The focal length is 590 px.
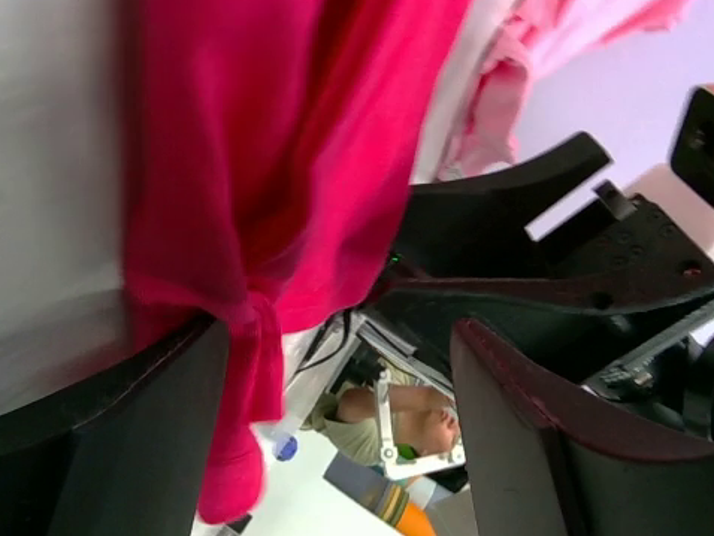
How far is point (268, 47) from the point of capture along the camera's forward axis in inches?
4.33

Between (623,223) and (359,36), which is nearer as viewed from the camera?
(359,36)

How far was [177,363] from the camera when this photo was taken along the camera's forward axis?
0.115 metres

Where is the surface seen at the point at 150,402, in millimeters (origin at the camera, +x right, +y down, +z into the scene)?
(-35, 23, 100)

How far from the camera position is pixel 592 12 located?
0.489 m

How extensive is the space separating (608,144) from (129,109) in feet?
2.207

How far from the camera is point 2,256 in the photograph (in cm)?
9.8

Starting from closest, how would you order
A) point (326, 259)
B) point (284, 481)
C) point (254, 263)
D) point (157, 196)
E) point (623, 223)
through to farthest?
point (157, 196), point (254, 263), point (326, 259), point (623, 223), point (284, 481)

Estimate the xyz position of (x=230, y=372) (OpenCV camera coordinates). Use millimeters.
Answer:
(-34, 28, 159)

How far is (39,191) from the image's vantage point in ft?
0.318

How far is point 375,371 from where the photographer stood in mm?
1518

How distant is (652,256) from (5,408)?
0.216 metres

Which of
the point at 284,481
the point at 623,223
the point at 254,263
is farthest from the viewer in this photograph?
the point at 284,481

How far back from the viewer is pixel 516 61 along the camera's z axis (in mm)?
369

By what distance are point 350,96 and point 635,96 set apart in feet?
2.026

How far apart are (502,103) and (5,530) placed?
38.7cm

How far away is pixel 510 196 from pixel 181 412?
0.623ft

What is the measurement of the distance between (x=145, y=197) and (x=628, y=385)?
0.238 m

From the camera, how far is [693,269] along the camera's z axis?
206 mm

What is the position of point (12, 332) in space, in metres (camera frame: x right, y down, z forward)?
(-0.066, 0.012, 0.111)

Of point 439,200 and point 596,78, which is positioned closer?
point 439,200

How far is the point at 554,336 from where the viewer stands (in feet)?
0.717

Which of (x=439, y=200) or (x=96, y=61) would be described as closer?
(x=96, y=61)
